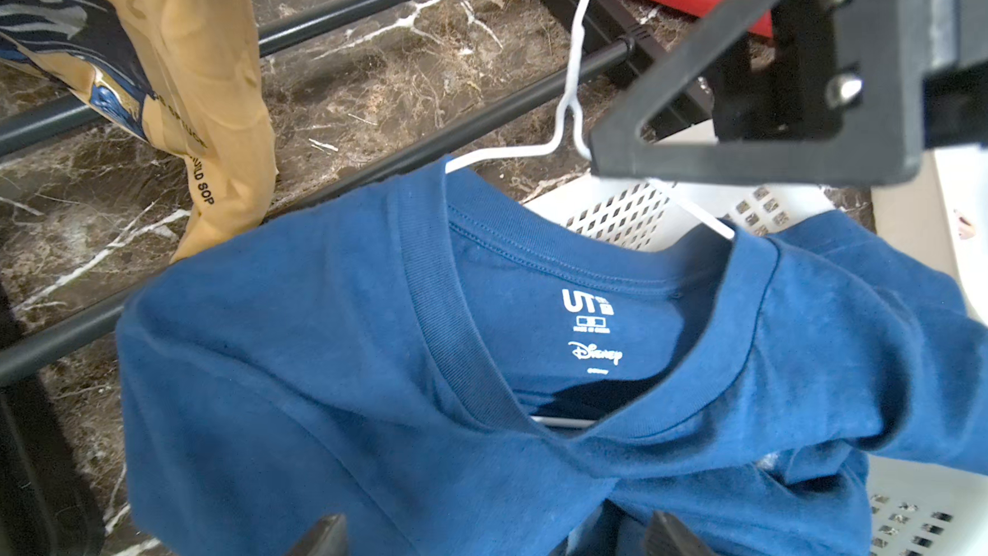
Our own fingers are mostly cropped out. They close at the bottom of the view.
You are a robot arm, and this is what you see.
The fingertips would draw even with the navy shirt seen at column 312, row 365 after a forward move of 6.2 cm.
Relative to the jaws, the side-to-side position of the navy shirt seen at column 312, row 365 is 7.2 cm left.
